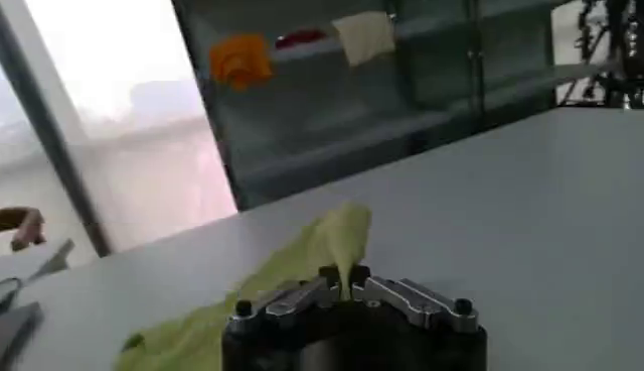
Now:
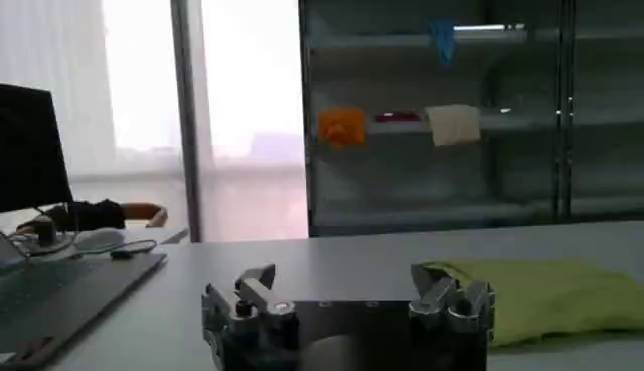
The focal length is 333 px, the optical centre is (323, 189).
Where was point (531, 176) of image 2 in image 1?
[442, 80]
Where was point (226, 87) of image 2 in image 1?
[67, 29]
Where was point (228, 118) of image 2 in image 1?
[86, 72]
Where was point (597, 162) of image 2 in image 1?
[494, 54]
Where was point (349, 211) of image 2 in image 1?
[271, 157]
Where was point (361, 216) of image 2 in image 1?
[287, 160]
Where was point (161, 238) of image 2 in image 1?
[30, 269]
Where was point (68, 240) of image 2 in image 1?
out of view
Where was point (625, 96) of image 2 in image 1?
out of view
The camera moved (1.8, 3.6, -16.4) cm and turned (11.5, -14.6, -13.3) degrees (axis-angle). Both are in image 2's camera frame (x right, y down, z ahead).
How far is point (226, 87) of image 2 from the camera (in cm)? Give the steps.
Same point in image 1: (67, 29)
Lens distortion: small
With the camera's turn undone = (67, 29) rotated by (-11.5, 14.6, 13.3) degrees = (221, 85)
Shift in x = 221 - 226 = -5 px, too small to triangulate
Depth ≈ 184.5 cm
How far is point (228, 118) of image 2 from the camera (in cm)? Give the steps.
Same point in image 1: (86, 72)
Lens distortion: small
With the camera's turn undone = (86, 72) rotated by (-11.5, 14.6, 13.3) degrees = (224, 119)
Shift in x = 224 - 228 = -4 px, too small to triangulate
Depth ≈ 186.0 cm
